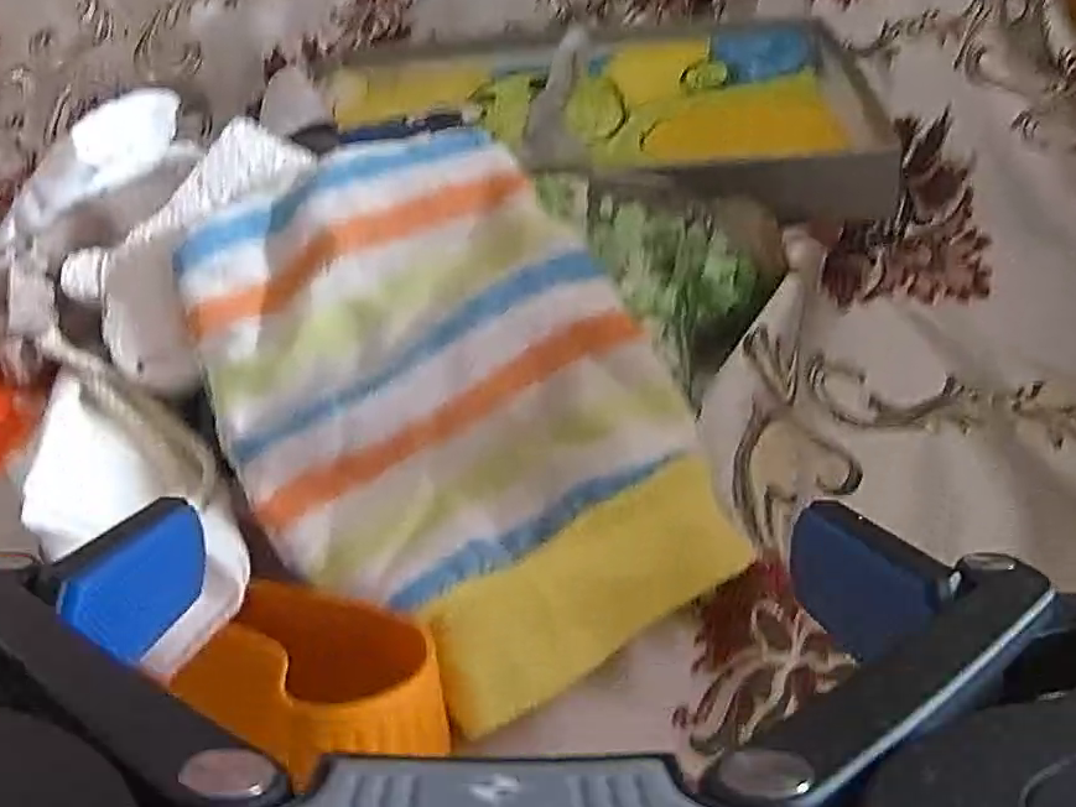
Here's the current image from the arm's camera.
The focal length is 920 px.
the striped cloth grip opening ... 119 millimeters
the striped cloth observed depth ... 250 millimeters
